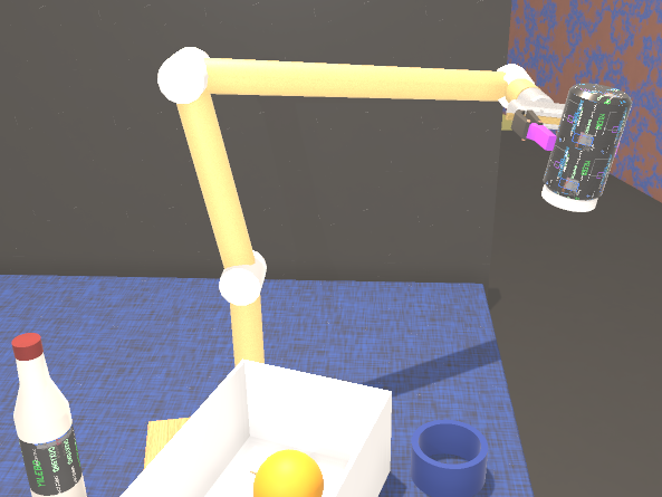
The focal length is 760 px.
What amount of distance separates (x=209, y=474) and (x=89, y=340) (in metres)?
0.435

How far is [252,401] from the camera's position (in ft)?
3.252

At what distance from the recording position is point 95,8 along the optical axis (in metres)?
1.251

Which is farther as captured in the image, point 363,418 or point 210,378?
point 210,378

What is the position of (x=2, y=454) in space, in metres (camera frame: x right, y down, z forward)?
(-0.434, 0.271, 0.998)

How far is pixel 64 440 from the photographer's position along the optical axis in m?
0.856

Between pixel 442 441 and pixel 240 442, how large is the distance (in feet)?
0.859

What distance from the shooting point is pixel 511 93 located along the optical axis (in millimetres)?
1078

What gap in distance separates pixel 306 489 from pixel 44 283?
849 millimetres

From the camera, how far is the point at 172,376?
1.155 metres

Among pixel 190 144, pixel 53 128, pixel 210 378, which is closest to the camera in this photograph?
pixel 190 144

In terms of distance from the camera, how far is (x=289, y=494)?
79.3cm

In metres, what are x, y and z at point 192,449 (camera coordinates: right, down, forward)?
(-0.159, 0.231, 0.871)

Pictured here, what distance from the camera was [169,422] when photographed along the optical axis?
3.447 ft

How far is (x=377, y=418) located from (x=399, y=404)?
228 mm

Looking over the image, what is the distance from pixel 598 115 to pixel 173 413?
0.681 meters

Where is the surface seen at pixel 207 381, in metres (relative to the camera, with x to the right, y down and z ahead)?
(-0.186, 0.200, 1.143)

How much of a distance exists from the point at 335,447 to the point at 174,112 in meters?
0.660

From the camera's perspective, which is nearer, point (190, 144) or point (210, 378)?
point (190, 144)

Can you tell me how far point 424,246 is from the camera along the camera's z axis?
4.568ft

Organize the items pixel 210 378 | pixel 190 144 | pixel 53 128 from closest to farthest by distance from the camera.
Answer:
1. pixel 190 144
2. pixel 210 378
3. pixel 53 128

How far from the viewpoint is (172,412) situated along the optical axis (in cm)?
107.5
